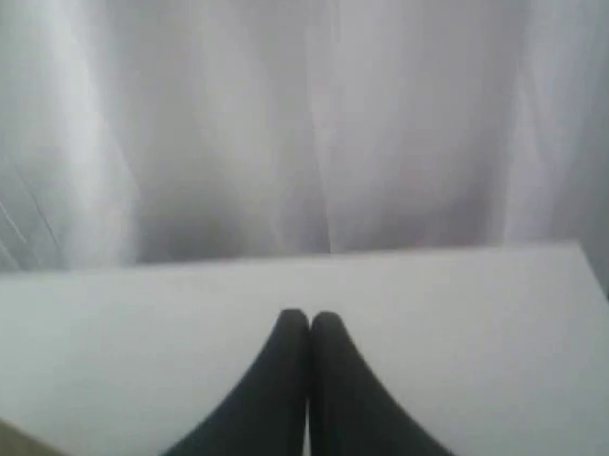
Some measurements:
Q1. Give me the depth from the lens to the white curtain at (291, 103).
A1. ~61.5 cm

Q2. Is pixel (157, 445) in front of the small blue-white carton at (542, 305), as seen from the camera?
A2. small blue-white carton not visible

